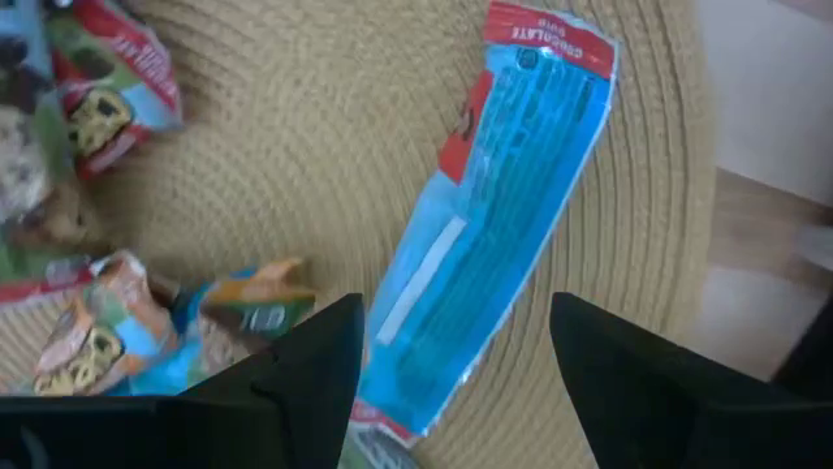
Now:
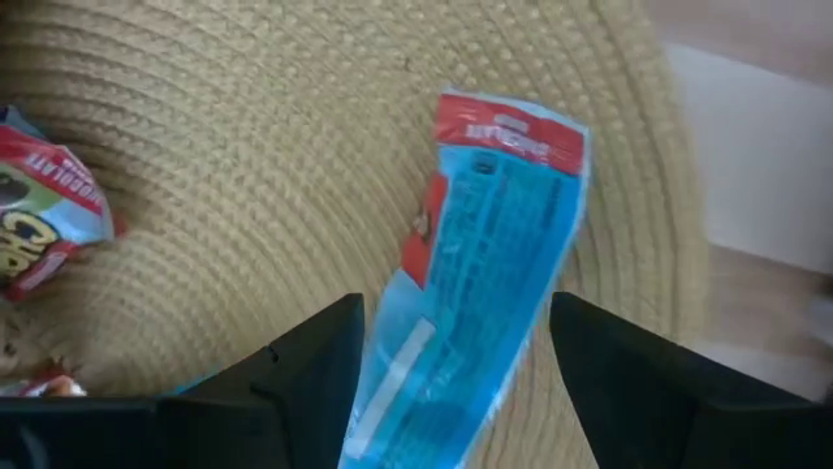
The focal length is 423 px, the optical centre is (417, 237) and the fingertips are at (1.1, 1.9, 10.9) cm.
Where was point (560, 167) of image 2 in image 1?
[592, 69]
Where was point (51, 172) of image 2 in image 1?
[133, 55]
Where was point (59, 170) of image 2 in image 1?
[140, 53]
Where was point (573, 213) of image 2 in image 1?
[602, 109]
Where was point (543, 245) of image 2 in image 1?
[574, 137]
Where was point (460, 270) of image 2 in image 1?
[497, 160]
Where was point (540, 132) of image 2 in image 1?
[576, 38]
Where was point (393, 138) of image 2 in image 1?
[441, 51]
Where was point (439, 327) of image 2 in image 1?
[471, 221]
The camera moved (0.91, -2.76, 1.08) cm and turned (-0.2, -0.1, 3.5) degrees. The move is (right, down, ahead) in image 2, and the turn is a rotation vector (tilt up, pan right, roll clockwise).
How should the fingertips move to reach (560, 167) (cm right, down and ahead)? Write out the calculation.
Same point in image 1: (592, 69)
Lens distortion: small
Corrected for the turn = (592, 69) rotated by (0.2, 0.1, -3.5) degrees = (582, 57)
Parallax in y = 57 - 167 = -110 px
Pixels from centre = 57 - 237 = -180 px
Depth = (focal length · move down - pixels from centre · move ahead) / parallax = (423 · (-2.76) - (-180) · 1.08) / (-110) = (-1167.48 - (-194.4)) / (-110) = -973.08 / (-110) = 8.8 cm
Right of the camera = (x - centre x) · depth / focal length = (560 - 417) · 8.8 / 423 = 3.0 cm
Down from the camera = (y - centre y) · depth / focal length = (167 - 237) · 8.8 / 423 = -1.5 cm
From the fingertips = (right, down, depth) - fingertips = (3.0, -1.5, 8.8) - (1.1, 1.9, 10.9) = (1.9, -3.4, -2.1) cm
Between the fingers? no
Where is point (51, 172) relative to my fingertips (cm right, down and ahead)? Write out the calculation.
Same point in image 1: (133, 55)
Lens distortion: small
Corrected for the turn = (133, 55) rotated by (0.2, 0.1, -3.5) degrees = (123, 71)
Parallax in y = 71 - 172 = -101 px
Pixels from centre = 71 - 237 = -166 px
Depth = (focal length · move down - pixels from centre · move ahead) / parallax = (423 · (-2.76) - (-166) · 1.08) / (-101) = (-1167.48 - (-179.28)) / (-101) = -988.2 / (-101) = 9.8 cm
Right of the camera = (x - centre x) · depth / focal length = (51 - 417) · 9.8 / 423 = -8.5 cm
Down from the camera = (y - centre y) · depth / focal length = (172 - 237) · 9.8 / 423 = -1.5 cm
From the fingertips = (right, down, depth) - fingertips = (-8.5, -1.5, 9.8) - (1.1, 1.9, 10.9) = (-9.6, -3.4, -1.1) cm
Between the fingers? no
